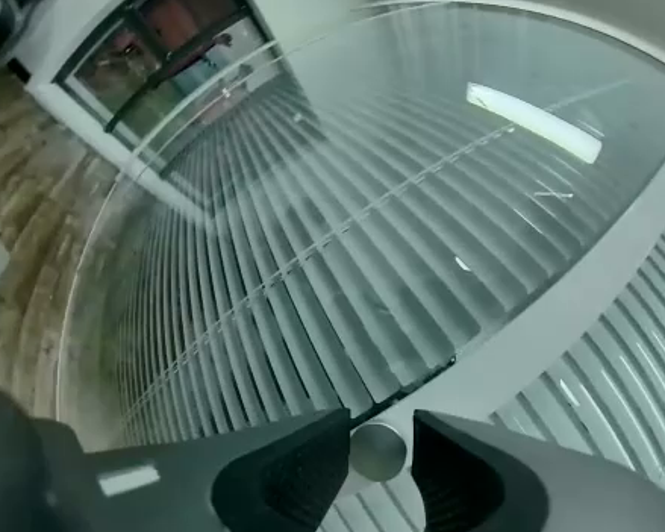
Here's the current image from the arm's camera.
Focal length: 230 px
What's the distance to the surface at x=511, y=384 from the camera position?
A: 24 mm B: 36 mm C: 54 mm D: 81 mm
D
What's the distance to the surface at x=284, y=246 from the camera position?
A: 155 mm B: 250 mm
B
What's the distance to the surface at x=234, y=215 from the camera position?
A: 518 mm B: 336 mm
B
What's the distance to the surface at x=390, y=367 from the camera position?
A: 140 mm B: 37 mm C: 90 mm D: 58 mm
A
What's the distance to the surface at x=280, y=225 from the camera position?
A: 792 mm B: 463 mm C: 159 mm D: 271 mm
D
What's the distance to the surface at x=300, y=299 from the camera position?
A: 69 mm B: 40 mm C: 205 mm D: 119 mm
C
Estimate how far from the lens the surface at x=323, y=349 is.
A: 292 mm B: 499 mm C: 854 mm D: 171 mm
D
